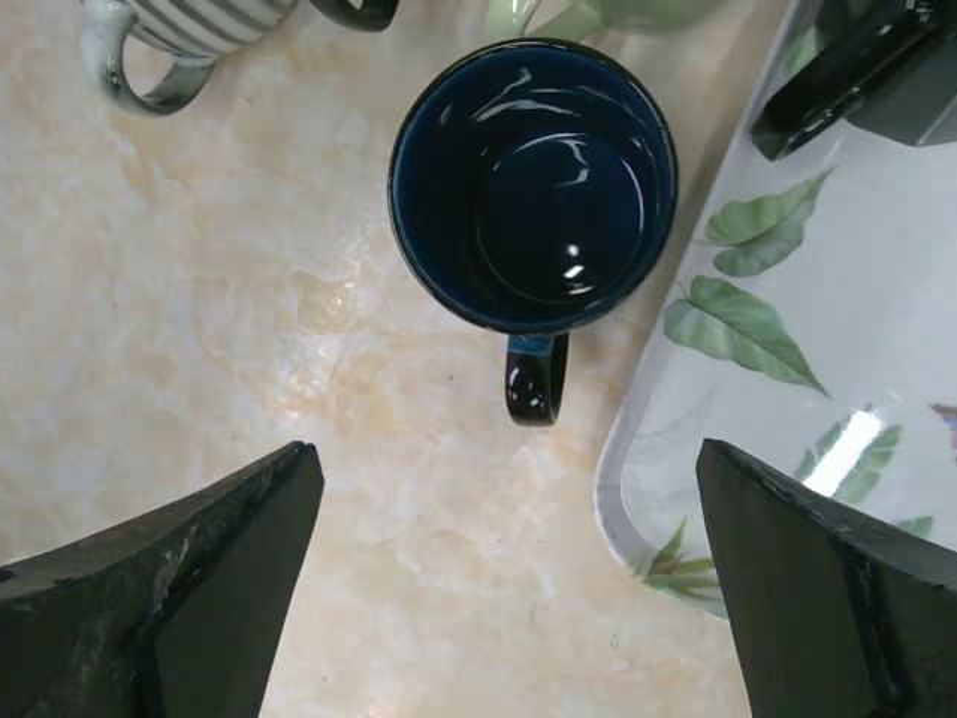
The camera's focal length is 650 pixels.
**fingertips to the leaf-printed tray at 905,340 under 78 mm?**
no

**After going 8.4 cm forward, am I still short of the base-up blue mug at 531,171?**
yes

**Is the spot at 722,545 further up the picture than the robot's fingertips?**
no

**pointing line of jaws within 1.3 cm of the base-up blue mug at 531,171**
no

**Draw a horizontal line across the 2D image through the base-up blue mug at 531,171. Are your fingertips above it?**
no

